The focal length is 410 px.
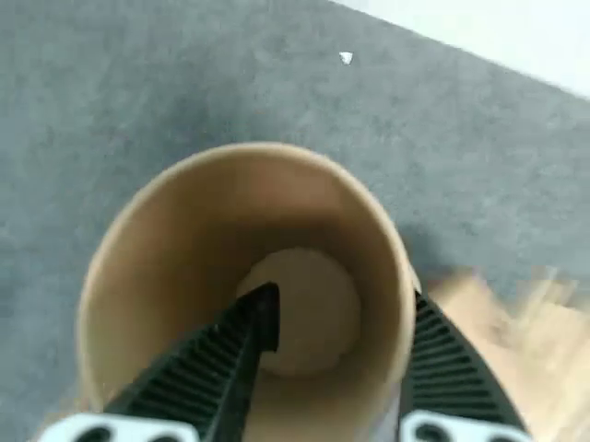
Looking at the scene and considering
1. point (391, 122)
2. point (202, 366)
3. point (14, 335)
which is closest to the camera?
point (202, 366)

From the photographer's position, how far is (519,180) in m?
0.35

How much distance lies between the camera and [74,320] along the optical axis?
295 millimetres

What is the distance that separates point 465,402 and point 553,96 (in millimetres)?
381

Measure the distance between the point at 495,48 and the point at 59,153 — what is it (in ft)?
1.26

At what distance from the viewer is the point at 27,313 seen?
11.57 inches

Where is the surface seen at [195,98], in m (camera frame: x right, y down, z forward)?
(-0.090, -0.103, 0.346)

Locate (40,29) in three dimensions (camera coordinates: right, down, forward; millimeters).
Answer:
(-224, -163, 351)

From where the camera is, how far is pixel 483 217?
337 mm

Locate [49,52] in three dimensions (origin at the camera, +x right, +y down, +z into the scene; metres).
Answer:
(-0.212, -0.142, 0.347)

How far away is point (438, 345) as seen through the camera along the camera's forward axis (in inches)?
3.96

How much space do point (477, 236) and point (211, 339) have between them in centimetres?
28.1

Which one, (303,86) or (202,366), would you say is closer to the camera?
(202,366)

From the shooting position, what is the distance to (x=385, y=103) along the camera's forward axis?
0.36 metres

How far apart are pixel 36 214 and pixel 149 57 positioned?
0.510 feet

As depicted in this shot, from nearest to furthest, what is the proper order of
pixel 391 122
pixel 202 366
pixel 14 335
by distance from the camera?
pixel 202 366 < pixel 14 335 < pixel 391 122

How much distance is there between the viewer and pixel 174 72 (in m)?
0.35

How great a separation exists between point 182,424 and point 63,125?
323mm

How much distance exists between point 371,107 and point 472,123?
0.09 metres

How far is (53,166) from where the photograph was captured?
1.057ft

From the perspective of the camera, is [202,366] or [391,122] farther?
[391,122]

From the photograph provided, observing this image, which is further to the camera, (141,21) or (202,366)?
(141,21)

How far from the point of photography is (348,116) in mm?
352
